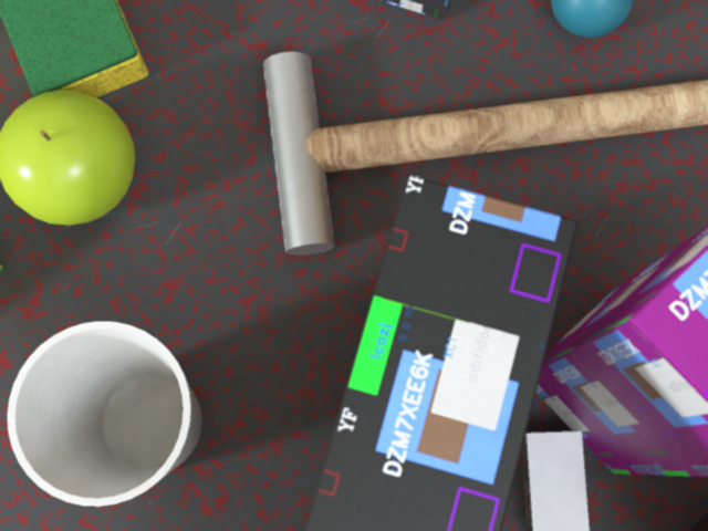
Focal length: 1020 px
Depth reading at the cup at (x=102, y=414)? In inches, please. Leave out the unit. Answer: 21.6
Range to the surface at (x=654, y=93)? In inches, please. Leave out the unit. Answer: 22.2
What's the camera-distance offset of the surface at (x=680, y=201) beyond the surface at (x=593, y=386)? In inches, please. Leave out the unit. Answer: 5.3
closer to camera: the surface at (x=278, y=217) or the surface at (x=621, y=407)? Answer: surface at (x=621, y=407)
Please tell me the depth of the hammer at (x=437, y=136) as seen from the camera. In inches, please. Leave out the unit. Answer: 22.0
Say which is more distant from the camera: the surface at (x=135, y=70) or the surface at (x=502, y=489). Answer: surface at (x=135, y=70)
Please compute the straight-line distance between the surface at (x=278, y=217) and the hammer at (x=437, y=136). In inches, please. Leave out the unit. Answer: 3.9
